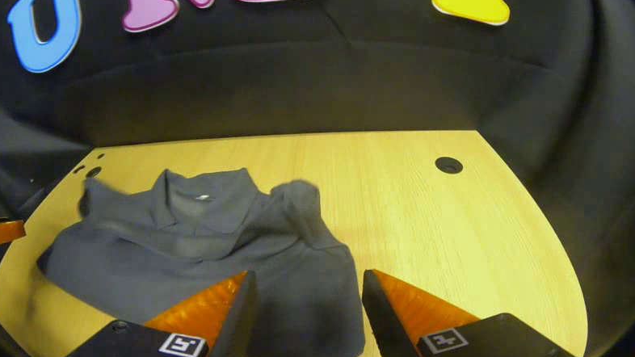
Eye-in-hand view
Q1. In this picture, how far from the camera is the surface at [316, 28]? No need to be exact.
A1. The camera is separated from the surface at [316, 28] by 13 inches.

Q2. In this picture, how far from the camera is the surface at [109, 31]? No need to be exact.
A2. The camera is separated from the surface at [109, 31] by 11 inches.

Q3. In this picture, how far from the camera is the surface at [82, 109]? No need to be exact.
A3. The camera is separated from the surface at [82, 109] by 16 inches.

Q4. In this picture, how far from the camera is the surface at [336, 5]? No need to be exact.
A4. The camera is separated from the surface at [336, 5] by 12 inches.

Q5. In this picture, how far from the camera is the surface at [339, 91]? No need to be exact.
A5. The camera is separated from the surface at [339, 91] by 18 inches.

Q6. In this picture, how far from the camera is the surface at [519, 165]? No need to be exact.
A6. The camera is separated from the surface at [519, 165] by 20 inches.

